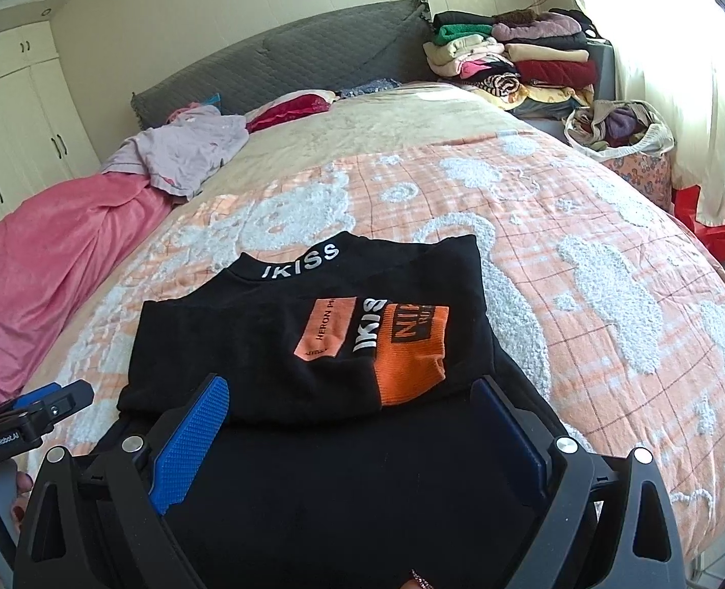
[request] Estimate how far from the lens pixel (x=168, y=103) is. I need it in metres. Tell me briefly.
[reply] That's 1.571 m.
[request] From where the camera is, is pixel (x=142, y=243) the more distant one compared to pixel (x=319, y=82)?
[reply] No.
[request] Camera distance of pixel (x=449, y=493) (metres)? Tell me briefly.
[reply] It's roughly 0.153 m from the lens.
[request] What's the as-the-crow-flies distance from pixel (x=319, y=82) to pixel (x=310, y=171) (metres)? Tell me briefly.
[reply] Roughly 1.439 m.
